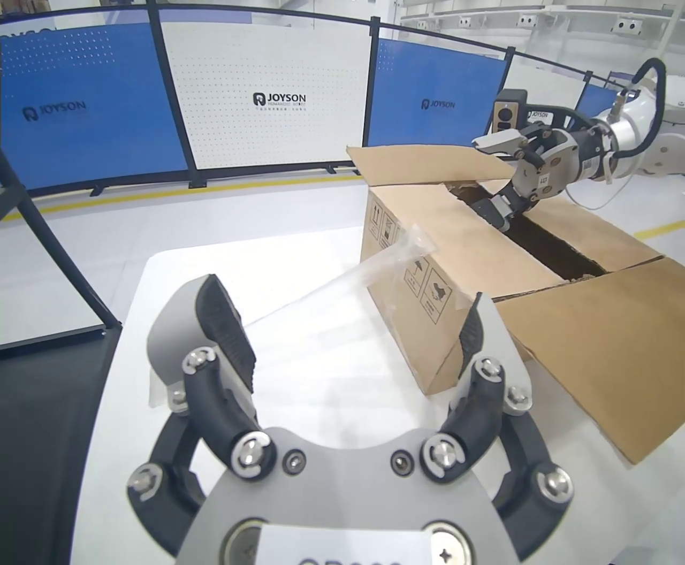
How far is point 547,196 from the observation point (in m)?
0.301

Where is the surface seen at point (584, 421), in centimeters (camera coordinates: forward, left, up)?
(29.0, -28.7, -17.1)

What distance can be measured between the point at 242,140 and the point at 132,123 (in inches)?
28.55

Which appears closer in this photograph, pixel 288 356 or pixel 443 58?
pixel 288 356

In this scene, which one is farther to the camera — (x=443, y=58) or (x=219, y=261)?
(x=443, y=58)

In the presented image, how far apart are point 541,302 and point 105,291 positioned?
1625 mm

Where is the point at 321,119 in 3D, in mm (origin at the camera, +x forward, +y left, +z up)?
(2121, 242, 1377)

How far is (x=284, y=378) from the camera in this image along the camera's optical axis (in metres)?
0.310

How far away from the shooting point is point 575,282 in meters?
0.228

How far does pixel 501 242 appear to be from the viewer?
280 mm

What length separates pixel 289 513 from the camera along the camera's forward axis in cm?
5.2

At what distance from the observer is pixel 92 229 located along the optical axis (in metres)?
1.506

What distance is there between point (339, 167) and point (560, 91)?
2791 mm

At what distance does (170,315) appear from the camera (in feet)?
0.270

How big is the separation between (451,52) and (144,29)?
2325 mm

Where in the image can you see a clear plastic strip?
(342, 279)

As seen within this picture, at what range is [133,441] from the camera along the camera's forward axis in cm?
24.2

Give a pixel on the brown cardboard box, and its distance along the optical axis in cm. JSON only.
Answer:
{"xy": [444, 239], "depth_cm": 26.8}

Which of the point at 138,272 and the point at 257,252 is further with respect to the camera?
the point at 138,272
